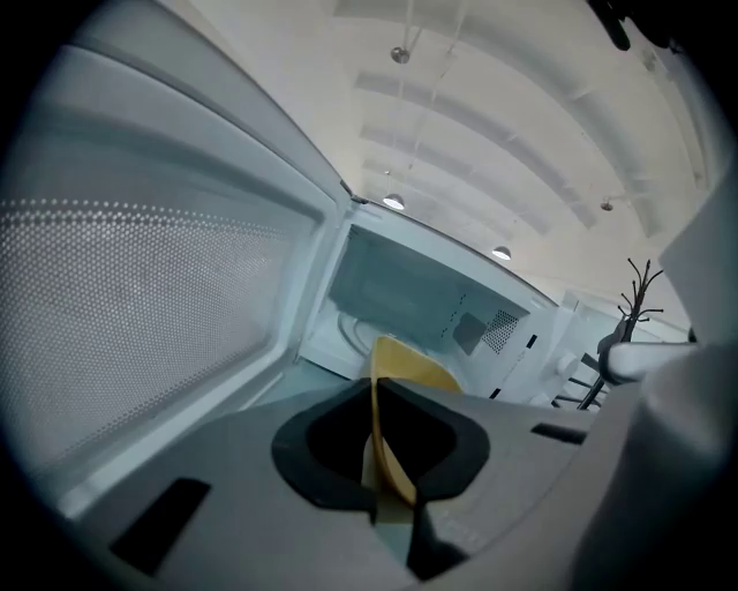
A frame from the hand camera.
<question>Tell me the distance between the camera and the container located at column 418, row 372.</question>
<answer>0.191 metres</answer>
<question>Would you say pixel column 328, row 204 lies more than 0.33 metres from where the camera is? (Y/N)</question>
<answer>N</answer>
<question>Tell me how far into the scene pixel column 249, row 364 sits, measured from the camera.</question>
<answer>0.148 metres</answer>
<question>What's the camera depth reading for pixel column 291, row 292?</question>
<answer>0.173 metres</answer>
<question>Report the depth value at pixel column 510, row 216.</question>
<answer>3.739 metres</answer>
